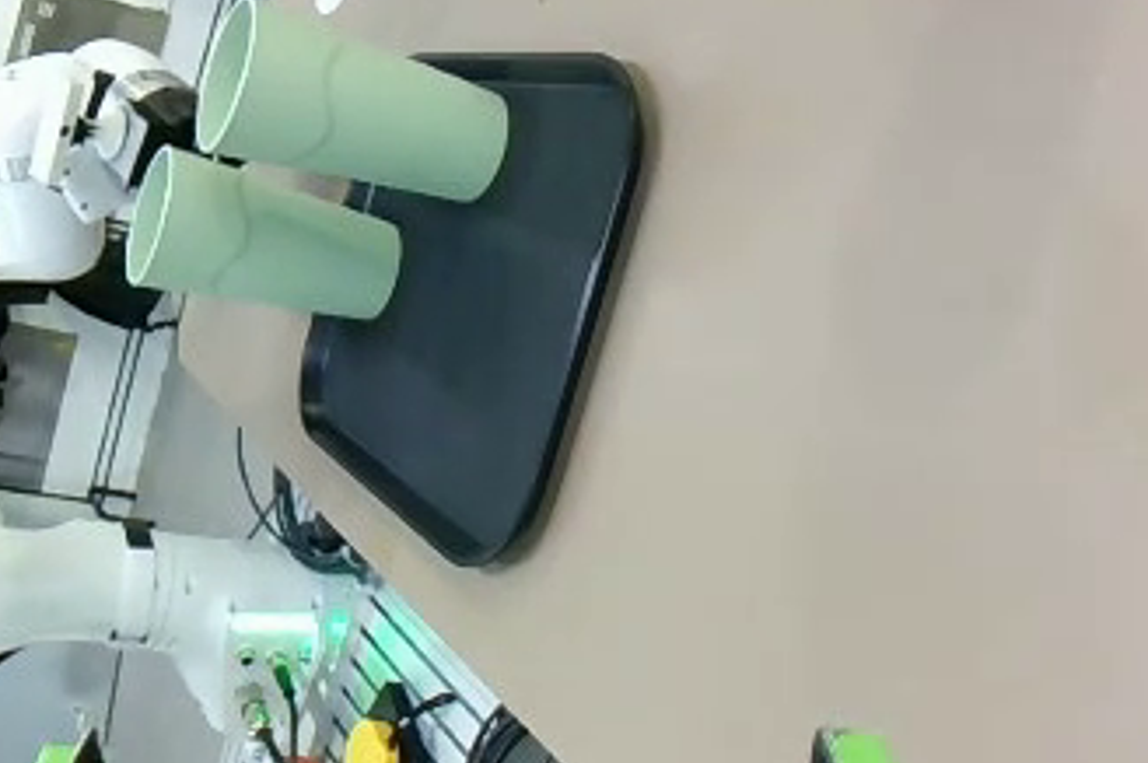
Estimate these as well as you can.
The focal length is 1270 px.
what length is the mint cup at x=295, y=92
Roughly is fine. Approximately 7 in
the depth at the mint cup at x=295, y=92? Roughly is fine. Approximately 25 in
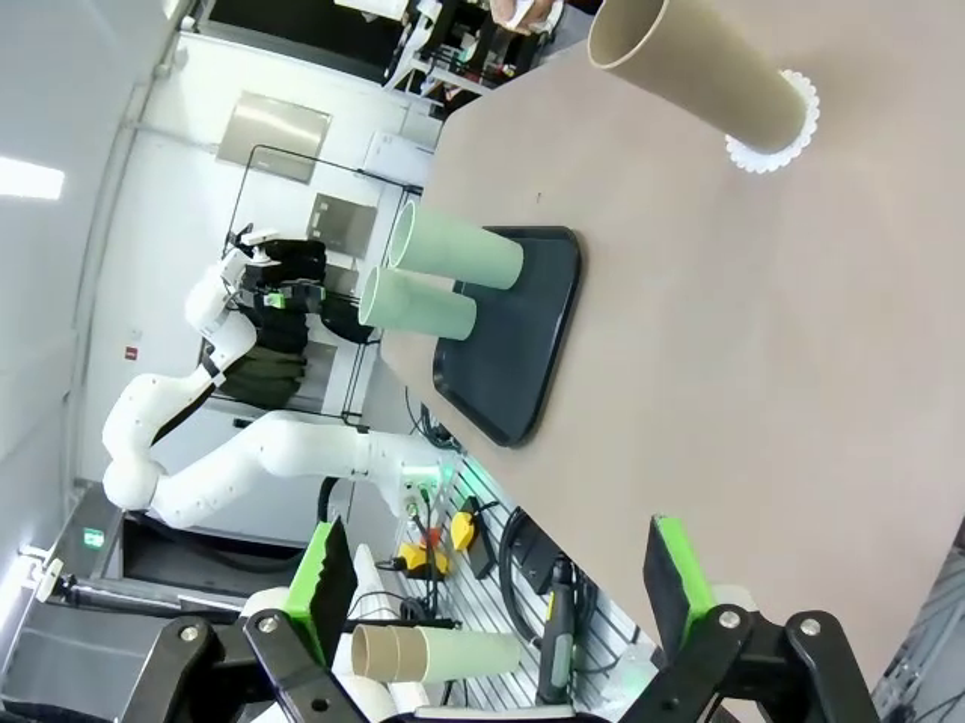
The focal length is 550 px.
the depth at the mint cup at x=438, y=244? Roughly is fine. Approximately 25 in
